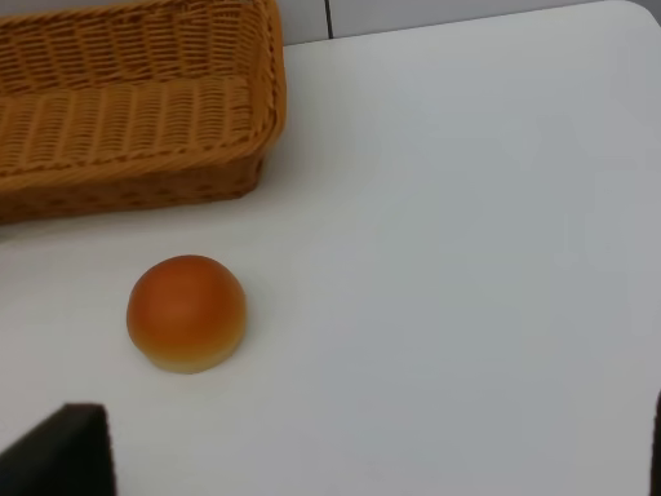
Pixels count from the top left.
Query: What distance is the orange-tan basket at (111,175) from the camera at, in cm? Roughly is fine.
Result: 48
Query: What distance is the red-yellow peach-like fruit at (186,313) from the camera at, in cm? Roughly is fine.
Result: 42
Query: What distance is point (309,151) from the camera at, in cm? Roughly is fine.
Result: 57
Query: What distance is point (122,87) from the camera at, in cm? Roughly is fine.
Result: 63
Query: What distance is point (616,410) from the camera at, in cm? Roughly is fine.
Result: 41
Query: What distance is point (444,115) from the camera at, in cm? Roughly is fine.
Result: 58
